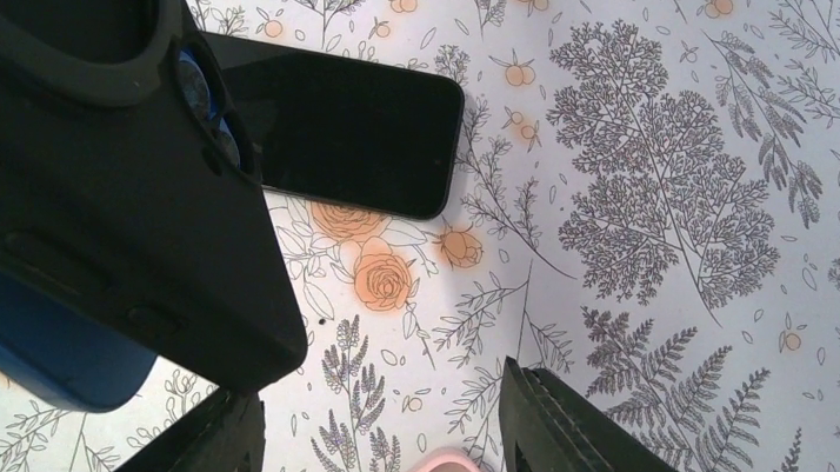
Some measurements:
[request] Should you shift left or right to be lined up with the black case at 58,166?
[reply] Should be left.
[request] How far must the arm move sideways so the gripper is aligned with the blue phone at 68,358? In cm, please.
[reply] That's 4.7 cm to the left.
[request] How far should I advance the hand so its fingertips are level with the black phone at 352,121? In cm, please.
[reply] Something like 16.3 cm.
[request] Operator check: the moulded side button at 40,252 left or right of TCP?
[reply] I'd say left.
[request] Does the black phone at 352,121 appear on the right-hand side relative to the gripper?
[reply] no
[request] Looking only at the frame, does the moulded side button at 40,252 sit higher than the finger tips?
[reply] Yes.
